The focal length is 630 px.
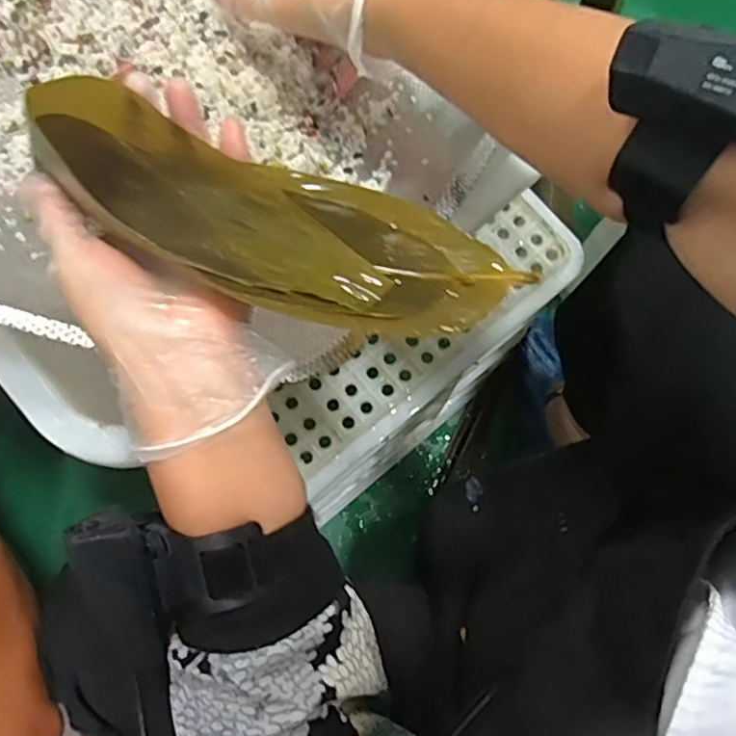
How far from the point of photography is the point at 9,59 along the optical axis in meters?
0.47

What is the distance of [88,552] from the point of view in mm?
266

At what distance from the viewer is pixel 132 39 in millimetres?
474

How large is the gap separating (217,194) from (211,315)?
0.07 metres

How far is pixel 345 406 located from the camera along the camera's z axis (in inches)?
21.87

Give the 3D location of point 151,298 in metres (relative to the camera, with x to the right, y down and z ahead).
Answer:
(-0.092, -0.030, 0.273)

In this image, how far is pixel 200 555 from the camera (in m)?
0.27

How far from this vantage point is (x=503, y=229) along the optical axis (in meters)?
0.61

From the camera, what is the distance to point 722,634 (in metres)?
0.22

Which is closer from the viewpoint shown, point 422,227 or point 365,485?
point 422,227

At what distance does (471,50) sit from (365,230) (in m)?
0.11

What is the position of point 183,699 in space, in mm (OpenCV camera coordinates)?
(-87, 157, 296)

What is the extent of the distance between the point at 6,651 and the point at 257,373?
29.4 cm

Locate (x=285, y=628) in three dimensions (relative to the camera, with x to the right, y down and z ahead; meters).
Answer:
(-0.036, 0.115, 0.277)

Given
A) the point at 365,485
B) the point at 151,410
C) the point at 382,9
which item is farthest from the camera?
the point at 365,485

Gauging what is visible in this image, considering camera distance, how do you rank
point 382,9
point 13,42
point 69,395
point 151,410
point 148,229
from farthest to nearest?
1. point 13,42
2. point 69,395
3. point 382,9
4. point 148,229
5. point 151,410

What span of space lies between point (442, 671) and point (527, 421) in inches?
19.56

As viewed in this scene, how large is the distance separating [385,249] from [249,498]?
0.13 metres

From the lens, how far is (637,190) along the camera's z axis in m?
0.29

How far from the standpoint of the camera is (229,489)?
27.9 cm

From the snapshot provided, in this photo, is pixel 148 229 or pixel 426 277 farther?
pixel 148 229
